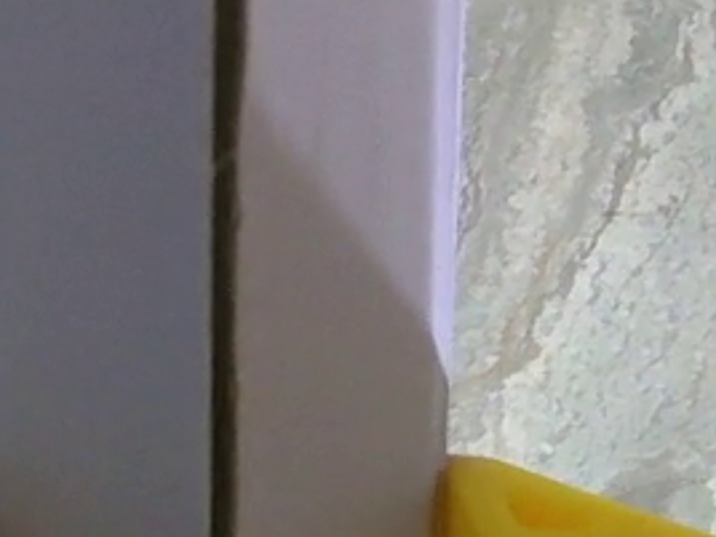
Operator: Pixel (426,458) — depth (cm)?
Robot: 8.8
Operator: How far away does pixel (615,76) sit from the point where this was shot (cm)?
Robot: 23.8
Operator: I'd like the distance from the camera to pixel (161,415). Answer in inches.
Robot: 3.0
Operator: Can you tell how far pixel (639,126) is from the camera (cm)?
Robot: 24.1
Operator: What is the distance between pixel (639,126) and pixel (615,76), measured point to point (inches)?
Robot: 0.5
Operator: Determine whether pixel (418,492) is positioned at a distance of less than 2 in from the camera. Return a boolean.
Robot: false
